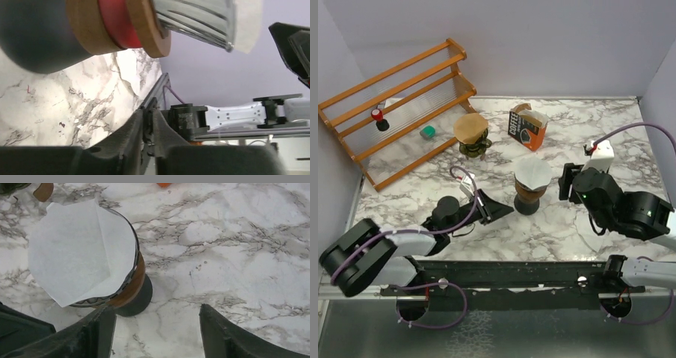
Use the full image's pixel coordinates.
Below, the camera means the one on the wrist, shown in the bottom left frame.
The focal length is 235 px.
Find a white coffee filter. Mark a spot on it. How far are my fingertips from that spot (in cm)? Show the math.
Where the fingertips would meet: pixel (156, 310), depth ≈ 14.9 cm
White coffee filter: pixel (74, 254), depth ≈ 22.6 cm
Forward = object depth - fingertip depth = 22.6 - 14.9 = 7.7 cm
Right of the fingertips ≈ -8.2 cm
Down from the fingertips ≈ -4.4 cm
Total distance = sqrt(forward^2 + right^2 + down^2) = sqrt(7.7^2 + (-8.2)^2 + (-4.4)^2) = 12.1 cm
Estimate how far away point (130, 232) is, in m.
0.22
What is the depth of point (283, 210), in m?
0.45
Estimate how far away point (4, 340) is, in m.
0.26
